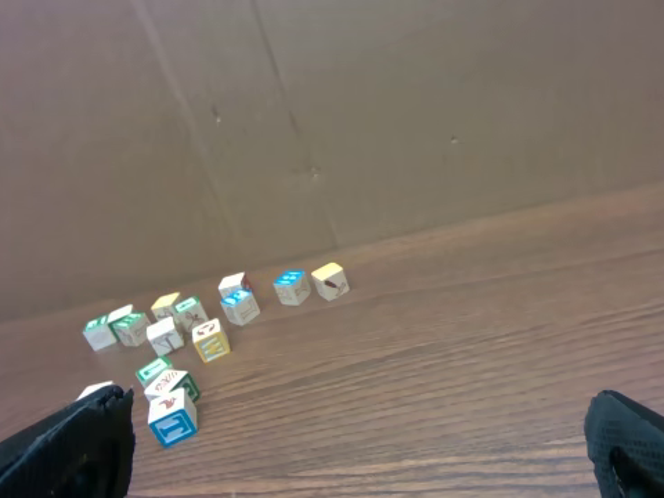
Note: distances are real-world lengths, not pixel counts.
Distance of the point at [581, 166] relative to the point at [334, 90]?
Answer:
33.0 cm
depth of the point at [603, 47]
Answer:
48.4 cm
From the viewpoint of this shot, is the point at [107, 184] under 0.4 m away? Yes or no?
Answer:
no
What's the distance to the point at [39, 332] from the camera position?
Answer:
73.7 cm
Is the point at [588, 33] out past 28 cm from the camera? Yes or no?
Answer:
yes
